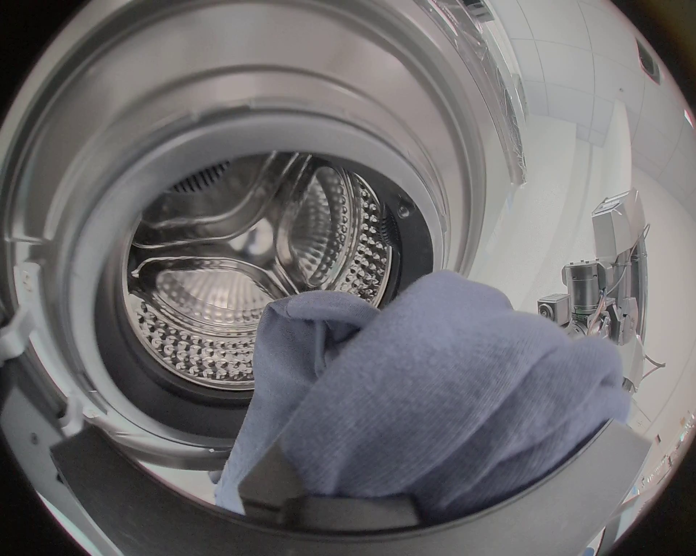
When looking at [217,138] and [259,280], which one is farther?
[259,280]

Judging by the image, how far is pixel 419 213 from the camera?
5.05 inches

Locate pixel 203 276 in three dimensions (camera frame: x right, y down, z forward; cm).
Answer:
(-29.1, -0.2, 32.4)

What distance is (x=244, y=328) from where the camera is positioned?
400 mm

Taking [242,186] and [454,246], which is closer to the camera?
[454,246]

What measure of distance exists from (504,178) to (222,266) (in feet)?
1.61

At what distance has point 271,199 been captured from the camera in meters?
0.32

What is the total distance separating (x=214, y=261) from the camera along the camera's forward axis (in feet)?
1.05

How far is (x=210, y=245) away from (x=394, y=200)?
1.095 feet

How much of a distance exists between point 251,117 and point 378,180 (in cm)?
7.9

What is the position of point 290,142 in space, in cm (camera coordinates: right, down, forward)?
(-2.3, -5.4, 6.3)

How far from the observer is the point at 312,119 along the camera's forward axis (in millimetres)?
62

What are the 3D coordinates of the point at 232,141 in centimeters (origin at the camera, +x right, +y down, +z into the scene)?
(-4.1, -4.9, 5.1)

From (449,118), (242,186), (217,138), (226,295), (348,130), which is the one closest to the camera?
(217,138)

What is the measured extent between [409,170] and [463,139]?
7.3 centimetres

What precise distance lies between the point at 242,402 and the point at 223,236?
10.79 inches

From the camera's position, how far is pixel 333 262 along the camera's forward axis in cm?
49.2

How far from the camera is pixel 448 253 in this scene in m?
0.19

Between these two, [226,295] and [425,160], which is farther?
[226,295]

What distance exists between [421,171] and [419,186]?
1.1cm

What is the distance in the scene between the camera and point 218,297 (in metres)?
0.35

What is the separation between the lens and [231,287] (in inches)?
14.41

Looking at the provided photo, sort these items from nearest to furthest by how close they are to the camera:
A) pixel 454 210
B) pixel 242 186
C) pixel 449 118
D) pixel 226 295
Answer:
pixel 449 118 → pixel 454 210 → pixel 242 186 → pixel 226 295
